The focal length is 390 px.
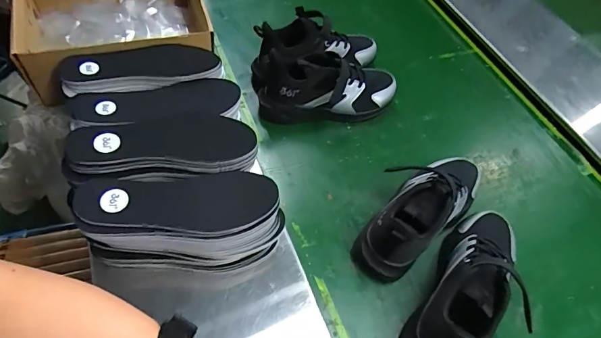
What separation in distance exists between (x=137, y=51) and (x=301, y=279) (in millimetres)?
388

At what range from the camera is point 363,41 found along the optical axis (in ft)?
2.372

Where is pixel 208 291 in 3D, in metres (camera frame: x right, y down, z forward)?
(-0.115, 0.154, 0.487)

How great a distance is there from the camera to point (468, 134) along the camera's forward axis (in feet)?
2.251

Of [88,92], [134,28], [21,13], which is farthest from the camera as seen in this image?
[134,28]

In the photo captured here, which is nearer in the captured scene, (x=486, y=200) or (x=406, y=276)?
(x=406, y=276)

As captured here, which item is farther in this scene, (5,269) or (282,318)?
(282,318)

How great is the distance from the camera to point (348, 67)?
2.039 ft

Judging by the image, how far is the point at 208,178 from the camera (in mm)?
449

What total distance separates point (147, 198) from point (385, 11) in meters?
0.692

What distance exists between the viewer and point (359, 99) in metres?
0.654

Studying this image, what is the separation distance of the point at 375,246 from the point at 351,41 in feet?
1.305

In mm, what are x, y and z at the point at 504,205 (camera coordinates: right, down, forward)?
(323, 58, 612)

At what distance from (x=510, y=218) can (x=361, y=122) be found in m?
0.280

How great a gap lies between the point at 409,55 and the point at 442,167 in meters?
0.302

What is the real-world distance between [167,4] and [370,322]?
62.0 centimetres

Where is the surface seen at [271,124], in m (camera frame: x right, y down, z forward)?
(-0.048, -0.074, 0.651)

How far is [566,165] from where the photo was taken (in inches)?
26.45

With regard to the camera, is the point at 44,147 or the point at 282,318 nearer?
the point at 282,318

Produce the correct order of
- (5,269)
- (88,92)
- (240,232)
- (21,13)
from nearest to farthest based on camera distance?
(5,269), (240,232), (88,92), (21,13)

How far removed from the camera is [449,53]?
81.6 cm

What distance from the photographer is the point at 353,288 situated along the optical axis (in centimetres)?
51.0

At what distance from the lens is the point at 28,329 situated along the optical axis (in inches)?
9.29
